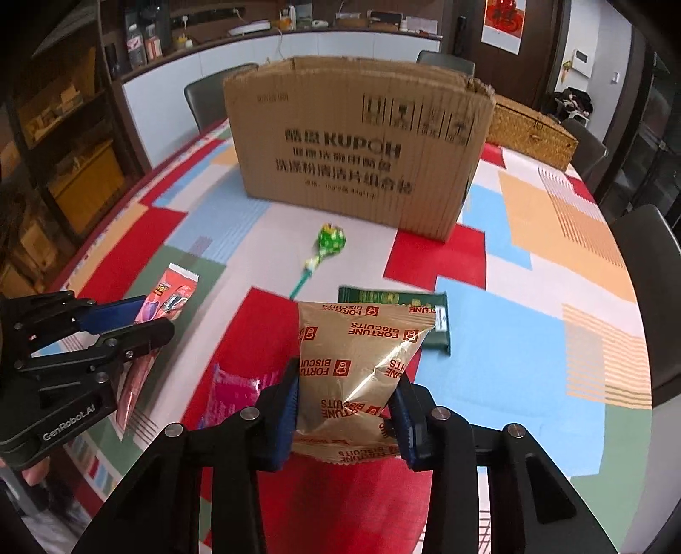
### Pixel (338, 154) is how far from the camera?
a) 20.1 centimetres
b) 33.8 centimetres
a)

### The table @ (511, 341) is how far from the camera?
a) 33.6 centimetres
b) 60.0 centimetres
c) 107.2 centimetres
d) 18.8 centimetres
d)

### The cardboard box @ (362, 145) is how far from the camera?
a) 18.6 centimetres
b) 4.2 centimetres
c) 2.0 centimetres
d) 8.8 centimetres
a)

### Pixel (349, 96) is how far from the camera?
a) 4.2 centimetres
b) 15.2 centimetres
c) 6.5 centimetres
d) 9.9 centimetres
b)

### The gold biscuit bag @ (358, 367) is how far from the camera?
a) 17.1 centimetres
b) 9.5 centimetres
b)

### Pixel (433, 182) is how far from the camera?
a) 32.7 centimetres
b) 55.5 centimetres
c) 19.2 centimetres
c)

